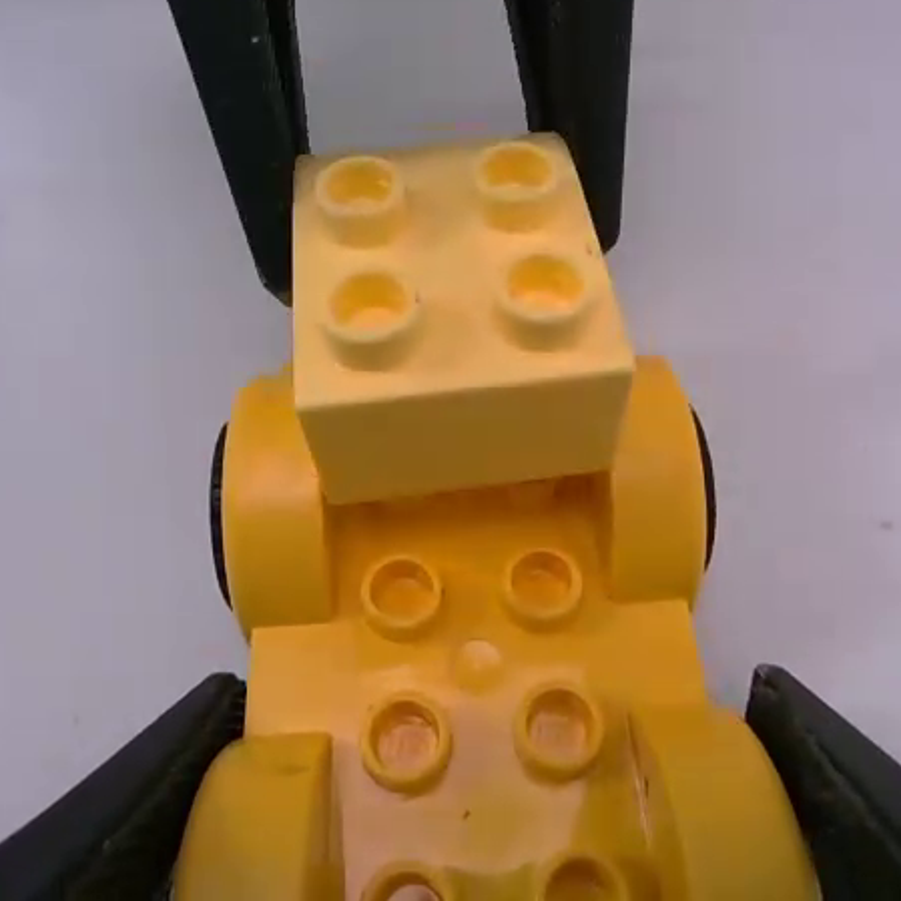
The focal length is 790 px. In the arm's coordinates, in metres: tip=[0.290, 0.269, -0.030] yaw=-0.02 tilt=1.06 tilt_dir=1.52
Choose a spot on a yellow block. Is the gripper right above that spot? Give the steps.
Yellow block: pixel (462, 354)
Spot straight below the gripper: (495, 717)
Offset right in the image ~ -0.004 m
Offset up in the image ~ 0.023 m
Image right, in the arm's axes = (cos(yaw), sin(yaw)) = (cos(-0.02), sin(-0.02)) = (1.000, -0.020)
Image up, in the arm's axes = (-sin(yaw), cos(yaw)) = (0.020, 1.000)
Move = offset right * image right + offset up * image up = -0.004 * (1.000, -0.020) + 0.023 * (0.020, 1.000) = (-0.004, 0.023) m
Goal = tip + move = (0.290, 0.269) + (-0.004, 0.023) = (0.286, 0.292) m
Length of the move = sqrt((-0.004)**2 + 0.023**2) = 0.023 m
Lined up (within 0.02 m)? 0.023 >= 0.02, so no
